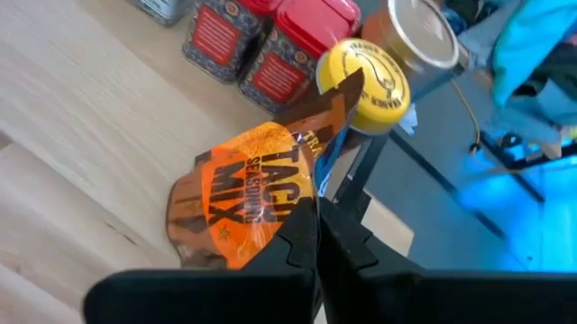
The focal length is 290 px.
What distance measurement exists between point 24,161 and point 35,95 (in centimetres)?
15.4

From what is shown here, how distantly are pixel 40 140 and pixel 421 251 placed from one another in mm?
1740

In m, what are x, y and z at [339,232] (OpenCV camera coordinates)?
(0.013, 0.019, 0.076)

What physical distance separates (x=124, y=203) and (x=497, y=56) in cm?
93.6

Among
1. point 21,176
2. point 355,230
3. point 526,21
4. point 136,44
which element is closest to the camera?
point 355,230

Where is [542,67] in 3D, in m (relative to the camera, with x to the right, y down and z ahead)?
(0.667, -0.240, 0.760)

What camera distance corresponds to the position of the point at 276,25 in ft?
0.568

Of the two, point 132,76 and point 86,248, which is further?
point 86,248

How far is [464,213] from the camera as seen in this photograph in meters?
1.873

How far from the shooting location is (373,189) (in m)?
1.565

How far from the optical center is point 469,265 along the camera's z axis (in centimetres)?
173.5

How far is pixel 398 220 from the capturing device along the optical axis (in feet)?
1.541

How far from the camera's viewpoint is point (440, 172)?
187.9cm

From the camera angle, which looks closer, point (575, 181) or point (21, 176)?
point (21, 176)

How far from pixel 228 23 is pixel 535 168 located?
3.209 meters

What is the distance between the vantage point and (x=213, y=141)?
21.5 cm

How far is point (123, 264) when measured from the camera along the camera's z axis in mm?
290

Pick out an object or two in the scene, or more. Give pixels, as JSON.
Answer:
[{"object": "yellow-lidded jar", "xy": [370, 81]}, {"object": "orange-red flat packet", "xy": [243, 194]}]
